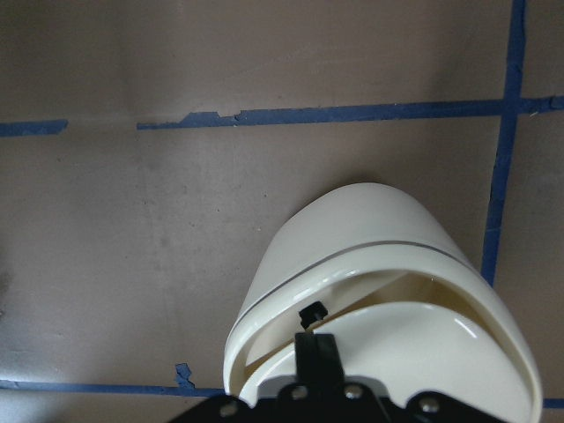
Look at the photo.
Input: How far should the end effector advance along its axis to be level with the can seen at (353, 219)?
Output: 55 millimetres
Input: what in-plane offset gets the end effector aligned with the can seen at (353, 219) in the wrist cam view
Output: right 24 millimetres, then up 48 millimetres
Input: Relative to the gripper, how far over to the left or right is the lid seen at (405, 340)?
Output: right 38 millimetres
